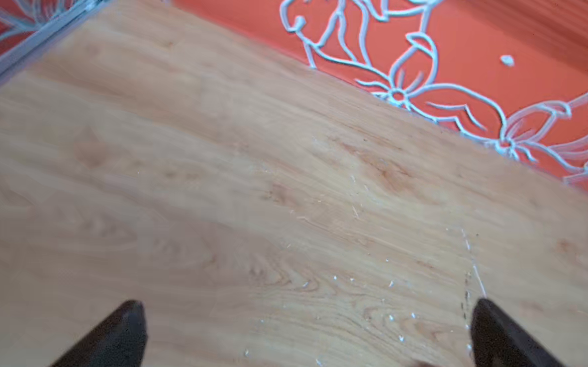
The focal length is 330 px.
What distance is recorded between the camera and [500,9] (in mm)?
443

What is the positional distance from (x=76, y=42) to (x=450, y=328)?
1.666 feet

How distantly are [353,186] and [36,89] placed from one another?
1.165 feet

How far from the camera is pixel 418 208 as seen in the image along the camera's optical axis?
1.445ft

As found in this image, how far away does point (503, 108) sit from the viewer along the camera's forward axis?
56.1 cm

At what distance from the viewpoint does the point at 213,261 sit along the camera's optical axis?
310 millimetres

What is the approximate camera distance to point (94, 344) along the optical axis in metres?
0.080

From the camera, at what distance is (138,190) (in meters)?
0.319

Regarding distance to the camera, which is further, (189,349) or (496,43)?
(496,43)

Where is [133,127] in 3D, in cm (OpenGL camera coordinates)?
(-16.7, 5.7, -35.0)

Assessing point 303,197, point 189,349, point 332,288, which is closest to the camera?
point 189,349

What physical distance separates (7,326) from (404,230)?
1.198 feet

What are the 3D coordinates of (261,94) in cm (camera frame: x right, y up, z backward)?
(-4.3, 11.6, -44.9)

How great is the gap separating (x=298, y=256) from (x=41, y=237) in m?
0.213

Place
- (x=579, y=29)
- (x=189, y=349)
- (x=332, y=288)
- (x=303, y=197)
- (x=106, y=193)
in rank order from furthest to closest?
1. (x=579, y=29)
2. (x=303, y=197)
3. (x=332, y=288)
4. (x=106, y=193)
5. (x=189, y=349)

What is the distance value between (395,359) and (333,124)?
0.270m

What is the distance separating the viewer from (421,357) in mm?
336

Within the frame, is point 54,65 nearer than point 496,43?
Yes

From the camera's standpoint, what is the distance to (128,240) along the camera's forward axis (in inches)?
11.55

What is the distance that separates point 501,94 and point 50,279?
63.4cm

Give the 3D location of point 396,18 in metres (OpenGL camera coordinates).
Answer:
(0.158, 0.237, -0.475)

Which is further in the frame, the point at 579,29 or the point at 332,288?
the point at 579,29

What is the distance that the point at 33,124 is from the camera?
1.027 feet
